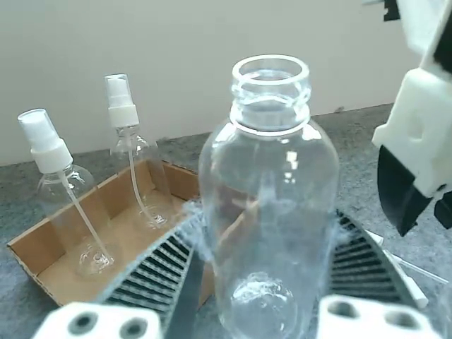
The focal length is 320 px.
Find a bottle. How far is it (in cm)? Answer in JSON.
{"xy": [68, 195], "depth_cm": 23.1}
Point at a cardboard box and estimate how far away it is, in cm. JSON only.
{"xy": [38, 251], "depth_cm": 26.8}
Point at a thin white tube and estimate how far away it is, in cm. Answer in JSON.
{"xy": [61, 176], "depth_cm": 22.6}
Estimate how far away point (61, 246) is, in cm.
28.5
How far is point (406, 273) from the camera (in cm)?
23.9
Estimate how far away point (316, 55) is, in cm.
43.0
